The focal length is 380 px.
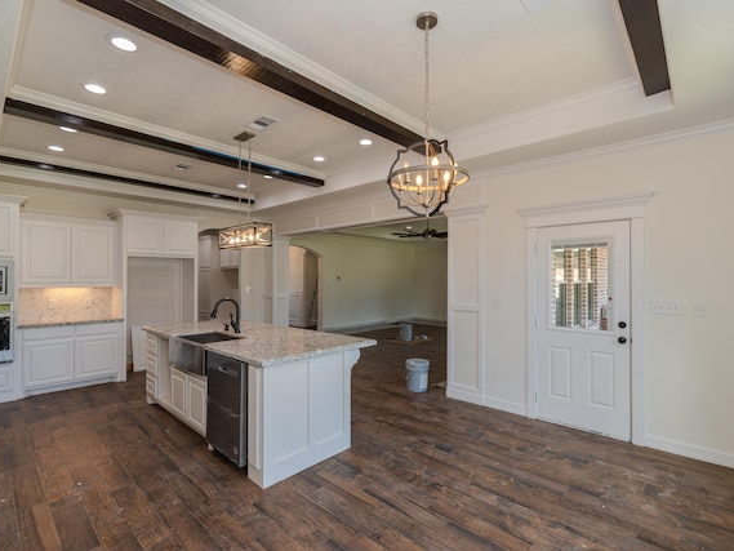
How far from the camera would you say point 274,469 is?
9.26ft

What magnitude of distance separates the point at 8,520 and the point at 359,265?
9.27 metres

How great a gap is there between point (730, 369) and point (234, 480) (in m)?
3.96

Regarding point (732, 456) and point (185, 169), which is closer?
point (732, 456)

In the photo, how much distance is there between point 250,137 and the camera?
4.09 meters

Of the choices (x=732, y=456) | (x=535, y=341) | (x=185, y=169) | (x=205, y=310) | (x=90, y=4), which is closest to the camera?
(x=90, y=4)

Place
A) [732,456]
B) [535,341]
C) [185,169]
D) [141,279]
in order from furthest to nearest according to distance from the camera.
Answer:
[141,279] > [185,169] > [535,341] > [732,456]

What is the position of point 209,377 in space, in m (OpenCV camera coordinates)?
(-1.32, 0.86, 3.25)

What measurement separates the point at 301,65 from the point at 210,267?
718 cm

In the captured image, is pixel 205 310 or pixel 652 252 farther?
pixel 205 310

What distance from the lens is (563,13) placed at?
2.16 m

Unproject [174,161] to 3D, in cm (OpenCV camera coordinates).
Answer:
(-242, -143, 489)

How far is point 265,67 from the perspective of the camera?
2.47m

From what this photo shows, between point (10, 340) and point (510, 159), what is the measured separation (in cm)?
607

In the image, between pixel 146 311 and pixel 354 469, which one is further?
pixel 146 311

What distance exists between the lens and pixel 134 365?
6170mm

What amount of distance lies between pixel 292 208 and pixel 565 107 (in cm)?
472

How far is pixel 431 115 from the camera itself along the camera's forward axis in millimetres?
3507

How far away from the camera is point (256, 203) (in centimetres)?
699

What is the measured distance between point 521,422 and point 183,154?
15.0ft

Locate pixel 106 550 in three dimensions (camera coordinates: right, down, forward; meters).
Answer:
(-1.44, 1.52, 2.16)

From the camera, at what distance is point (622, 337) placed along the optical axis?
3.49 meters

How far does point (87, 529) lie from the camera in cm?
234
